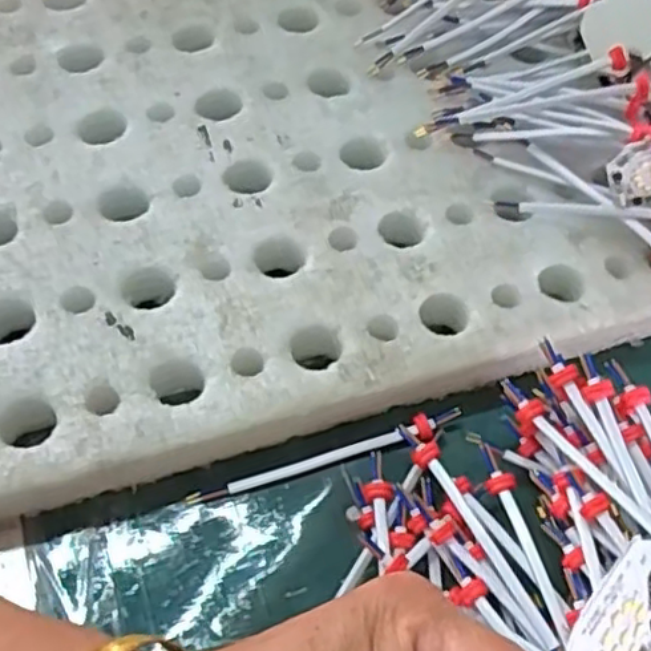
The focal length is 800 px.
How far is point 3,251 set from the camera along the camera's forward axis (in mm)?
426

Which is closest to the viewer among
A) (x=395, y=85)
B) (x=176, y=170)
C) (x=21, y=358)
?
(x=21, y=358)

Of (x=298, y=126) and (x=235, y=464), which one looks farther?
(x=298, y=126)

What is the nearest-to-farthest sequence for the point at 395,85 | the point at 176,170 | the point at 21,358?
1. the point at 21,358
2. the point at 176,170
3. the point at 395,85

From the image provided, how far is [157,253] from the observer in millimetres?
429

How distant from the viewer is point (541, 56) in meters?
0.508

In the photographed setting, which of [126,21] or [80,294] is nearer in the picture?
[80,294]

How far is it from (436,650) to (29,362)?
266 mm

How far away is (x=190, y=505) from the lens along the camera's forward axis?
1.258 ft

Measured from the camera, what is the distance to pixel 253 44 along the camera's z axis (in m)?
0.526

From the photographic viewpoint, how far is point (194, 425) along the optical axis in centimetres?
37.2

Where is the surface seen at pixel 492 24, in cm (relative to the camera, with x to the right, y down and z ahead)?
(10.8, -19.4, 52.8)

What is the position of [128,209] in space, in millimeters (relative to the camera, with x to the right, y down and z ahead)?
(-107, -62, 446)

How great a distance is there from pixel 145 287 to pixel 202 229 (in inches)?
1.88

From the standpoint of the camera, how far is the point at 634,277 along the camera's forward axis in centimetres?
44.0

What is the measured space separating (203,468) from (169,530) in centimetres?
3.4

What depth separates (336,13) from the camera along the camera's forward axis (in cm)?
54.7

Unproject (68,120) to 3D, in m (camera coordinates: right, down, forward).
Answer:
(-0.151, -0.119, 0.485)

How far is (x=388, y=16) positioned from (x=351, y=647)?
45.4cm

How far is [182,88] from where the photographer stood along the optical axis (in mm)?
502

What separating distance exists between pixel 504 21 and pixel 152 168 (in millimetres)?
248

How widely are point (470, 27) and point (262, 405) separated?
30.2 cm
